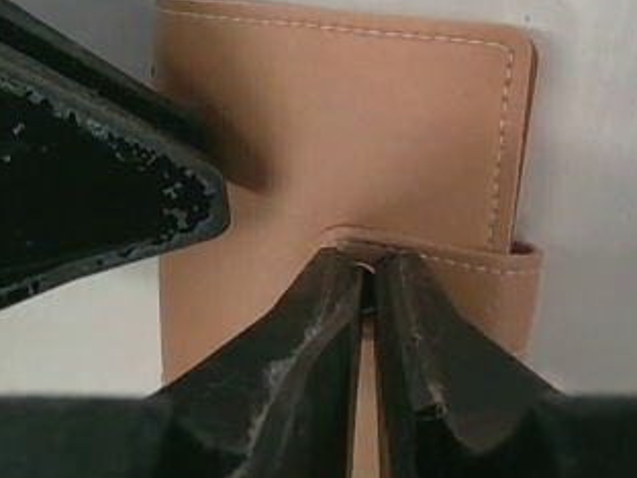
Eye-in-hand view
From where the camera is, is the spot at pixel (180, 338) the more distant one compared to the wallet near (346, 125)? True or false? True
For the spot at pixel (176, 336) and the spot at pixel (192, 468), whose distance to the camera is larger? spot at pixel (176, 336)
What depth does the camera see the spot at pixel (199, 311) at in centimeters? Leave out the unit. 17.5
Distance to the spot at pixel (419, 105) exceeds distance to the spot at pixel (107, 405) by how much in centimeters? Leave out the unit. 10.7
